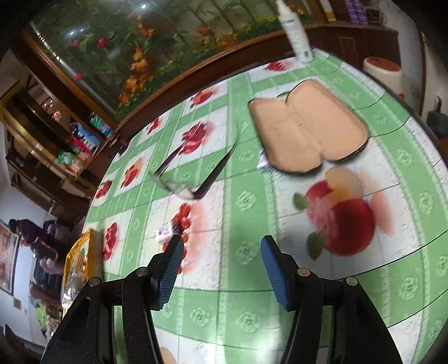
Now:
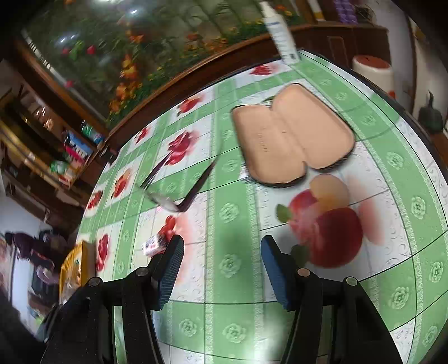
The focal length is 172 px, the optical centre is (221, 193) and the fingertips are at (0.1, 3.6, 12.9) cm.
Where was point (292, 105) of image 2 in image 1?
[307, 100]
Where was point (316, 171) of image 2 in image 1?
[331, 163]
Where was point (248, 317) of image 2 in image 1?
[264, 305]
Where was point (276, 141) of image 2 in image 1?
[293, 133]
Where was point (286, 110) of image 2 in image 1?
[302, 105]
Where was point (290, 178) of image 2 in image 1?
[307, 167]
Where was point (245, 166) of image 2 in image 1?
[263, 155]
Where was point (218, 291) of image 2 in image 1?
[234, 279]
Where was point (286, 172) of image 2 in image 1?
[304, 162]
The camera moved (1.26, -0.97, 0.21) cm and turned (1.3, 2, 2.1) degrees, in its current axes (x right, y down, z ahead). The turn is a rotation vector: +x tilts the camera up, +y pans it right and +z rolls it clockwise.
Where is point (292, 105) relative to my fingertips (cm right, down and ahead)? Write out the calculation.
Match in image 1: (307, 100)
Lens distortion: too large to triangulate
Estimated depth ≈ 20.0 cm
Right of the camera ≈ 9.8 cm
Down from the camera ≈ -12.1 cm
Offset = (right, down, depth) - fingertips = (9.8, -12.1, 20.0) - (0.1, 3.6, 12.9) = (9.7, -15.7, 7.1) cm
Is that point where the fingertips would close? no
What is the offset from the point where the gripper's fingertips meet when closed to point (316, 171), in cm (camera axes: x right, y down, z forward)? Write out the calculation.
Match in image 1: (331, 163)
Lens distortion: too large to triangulate
Estimated depth ≈ 15.9 cm
Right of the camera ≈ 10.0 cm
Down from the camera ≈ -2.3 cm
Offset = (right, down, depth) - fingertips = (10.0, -2.3, 15.9) - (0.1, 3.6, 12.9) = (9.9, -5.9, 3.0) cm
Is that point where the fingertips would close? no
